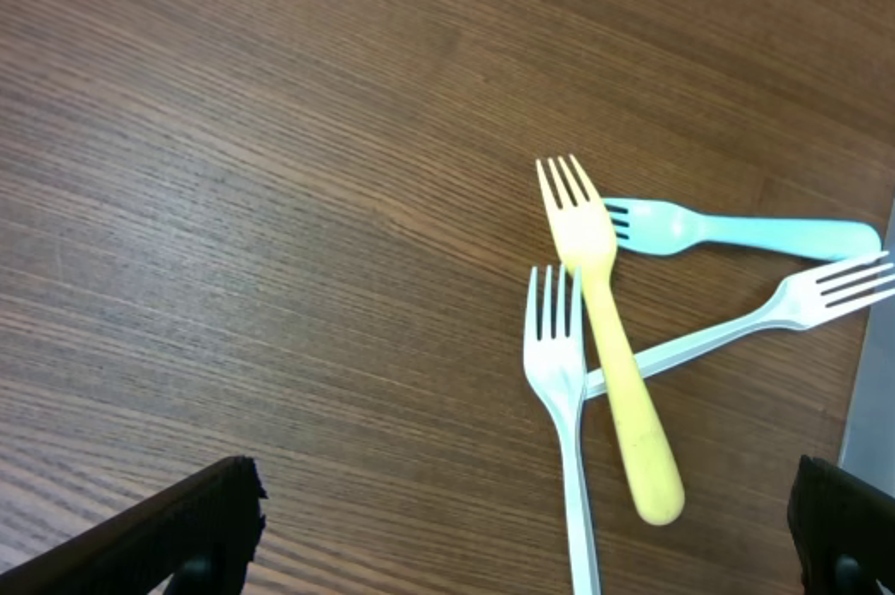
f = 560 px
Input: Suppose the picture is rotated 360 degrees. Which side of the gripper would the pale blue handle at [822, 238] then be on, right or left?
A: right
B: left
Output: A
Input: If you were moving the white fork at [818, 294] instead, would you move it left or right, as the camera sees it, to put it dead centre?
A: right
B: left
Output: B
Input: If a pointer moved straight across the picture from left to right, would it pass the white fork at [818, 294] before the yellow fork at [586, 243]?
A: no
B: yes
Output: A
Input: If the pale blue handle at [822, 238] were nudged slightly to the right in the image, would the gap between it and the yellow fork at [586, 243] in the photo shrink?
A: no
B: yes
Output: A
